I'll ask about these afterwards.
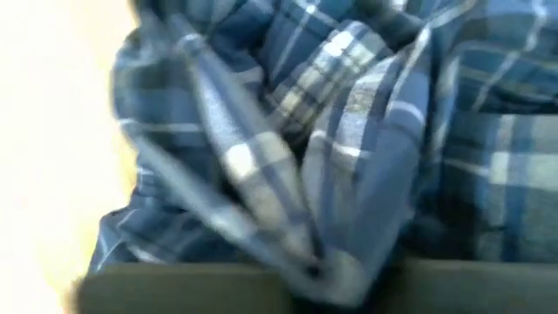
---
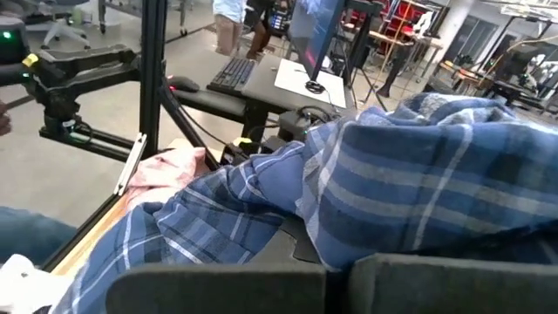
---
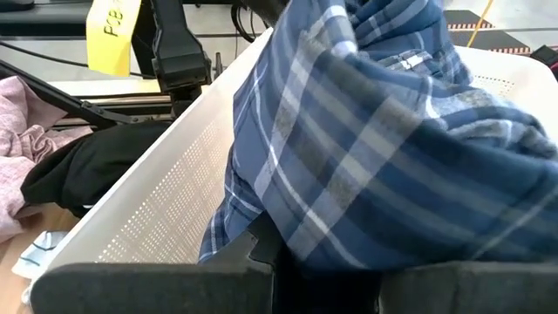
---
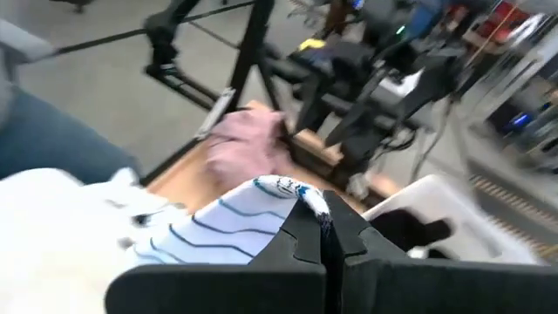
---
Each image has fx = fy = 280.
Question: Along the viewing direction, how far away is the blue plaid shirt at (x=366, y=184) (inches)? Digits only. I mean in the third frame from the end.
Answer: 2.5

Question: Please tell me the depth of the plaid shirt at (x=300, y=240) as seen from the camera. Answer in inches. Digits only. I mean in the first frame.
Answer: 2.6

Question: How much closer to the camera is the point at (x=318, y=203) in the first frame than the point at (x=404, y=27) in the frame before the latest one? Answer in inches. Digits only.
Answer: 1.1

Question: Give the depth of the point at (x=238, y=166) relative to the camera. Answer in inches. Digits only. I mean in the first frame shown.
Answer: 2.9

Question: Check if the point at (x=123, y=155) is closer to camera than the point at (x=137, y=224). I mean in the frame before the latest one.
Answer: No

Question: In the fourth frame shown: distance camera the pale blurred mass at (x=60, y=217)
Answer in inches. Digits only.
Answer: 11.5

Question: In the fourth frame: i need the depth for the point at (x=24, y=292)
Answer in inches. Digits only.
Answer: 10.5

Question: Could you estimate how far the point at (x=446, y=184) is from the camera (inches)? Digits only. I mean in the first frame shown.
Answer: 3.2

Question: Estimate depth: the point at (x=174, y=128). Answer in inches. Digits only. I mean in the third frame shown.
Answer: 9.2

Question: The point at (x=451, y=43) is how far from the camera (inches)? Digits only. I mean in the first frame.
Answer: 3.5

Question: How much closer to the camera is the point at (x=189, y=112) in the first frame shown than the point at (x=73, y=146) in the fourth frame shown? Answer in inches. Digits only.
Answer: 28.8

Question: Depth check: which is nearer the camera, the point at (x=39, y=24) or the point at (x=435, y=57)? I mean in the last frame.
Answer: point at (x=435, y=57)

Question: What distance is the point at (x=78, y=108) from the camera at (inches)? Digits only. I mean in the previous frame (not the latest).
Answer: 18.1

